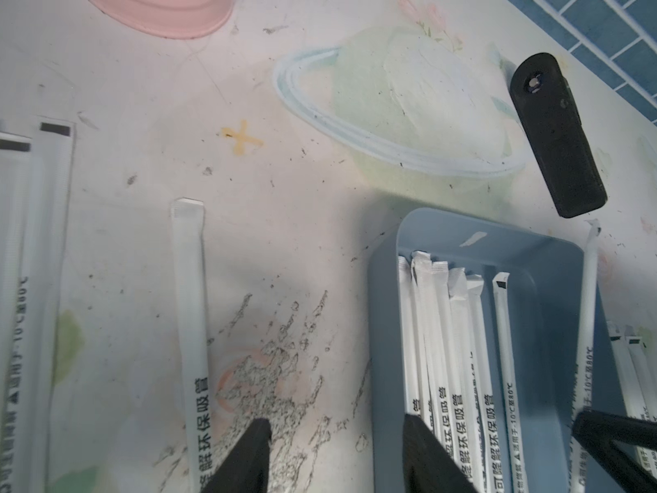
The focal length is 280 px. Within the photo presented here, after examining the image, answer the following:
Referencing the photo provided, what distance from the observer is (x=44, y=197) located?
0.422 ft

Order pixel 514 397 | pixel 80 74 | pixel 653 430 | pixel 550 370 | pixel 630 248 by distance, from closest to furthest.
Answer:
pixel 653 430, pixel 80 74, pixel 514 397, pixel 550 370, pixel 630 248

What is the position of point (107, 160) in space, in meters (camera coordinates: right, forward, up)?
(-0.109, 0.143, 0.039)

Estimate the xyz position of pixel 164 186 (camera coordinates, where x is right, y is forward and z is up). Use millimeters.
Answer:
(-85, 149, 29)

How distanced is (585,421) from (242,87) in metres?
0.27

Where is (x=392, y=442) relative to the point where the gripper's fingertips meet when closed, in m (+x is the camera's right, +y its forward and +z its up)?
(0.030, 0.040, -0.036)

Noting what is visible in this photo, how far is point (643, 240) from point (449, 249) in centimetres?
36.1

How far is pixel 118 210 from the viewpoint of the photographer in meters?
0.14

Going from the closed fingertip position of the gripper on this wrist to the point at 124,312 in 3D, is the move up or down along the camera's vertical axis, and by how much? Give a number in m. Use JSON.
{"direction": "up", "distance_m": 0.028}

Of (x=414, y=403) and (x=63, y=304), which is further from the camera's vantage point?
(x=414, y=403)

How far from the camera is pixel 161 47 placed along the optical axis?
0.17 metres

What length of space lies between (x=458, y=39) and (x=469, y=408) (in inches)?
12.96

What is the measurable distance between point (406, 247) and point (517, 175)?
173 millimetres

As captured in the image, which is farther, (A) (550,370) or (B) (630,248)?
(B) (630,248)

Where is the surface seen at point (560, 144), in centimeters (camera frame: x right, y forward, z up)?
(23.5, 28.0, 9.6)

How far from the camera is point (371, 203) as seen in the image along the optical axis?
0.20 metres

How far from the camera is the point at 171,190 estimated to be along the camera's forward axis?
14.9cm

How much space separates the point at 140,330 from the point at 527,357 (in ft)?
0.87

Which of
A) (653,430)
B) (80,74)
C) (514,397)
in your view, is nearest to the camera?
(653,430)

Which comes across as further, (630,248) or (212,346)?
(630,248)

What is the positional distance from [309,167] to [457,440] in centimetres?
18.9

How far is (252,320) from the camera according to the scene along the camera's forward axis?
14.7cm

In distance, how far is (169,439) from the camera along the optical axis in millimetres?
120

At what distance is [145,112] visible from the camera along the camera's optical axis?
156 millimetres

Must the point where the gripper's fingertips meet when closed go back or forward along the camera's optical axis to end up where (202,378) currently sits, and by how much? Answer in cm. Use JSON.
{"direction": "forward", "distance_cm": 3.9}

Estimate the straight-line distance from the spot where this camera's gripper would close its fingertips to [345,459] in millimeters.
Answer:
74

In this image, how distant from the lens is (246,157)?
0.562ft
